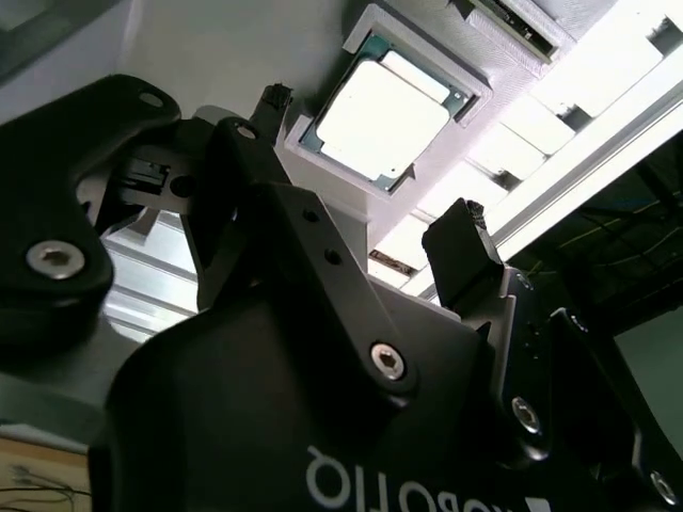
<question>Which one is farther, camera-wise: point (483, 142) or point (352, 125)?
(A) point (352, 125)
(B) point (483, 142)</question>
<answer>B</answer>
<question>Checking: how far is point (372, 352) from my camera right now?
(A) 37.0 cm
(B) 12.1 cm
(C) 6.9 cm
(D) 21.2 cm</question>
<answer>C</answer>
<question>What's the depth of point (295, 165) in this frame?
(A) 20.5 cm
(B) 38.3 cm
(C) 133.6 cm
(D) 71.5 cm</question>
<answer>A</answer>
<question>What's the distance to point (316, 180) from the camera position?
(A) 7.0 cm
(B) 21.2 cm
(C) 4.1 cm
(D) 12.2 cm</question>
<answer>B</answer>
<question>Compute the norm of the vector from point (192, 335) to point (483, 142).
(A) 27.3 cm
(B) 17.4 cm</question>
<answer>B</answer>
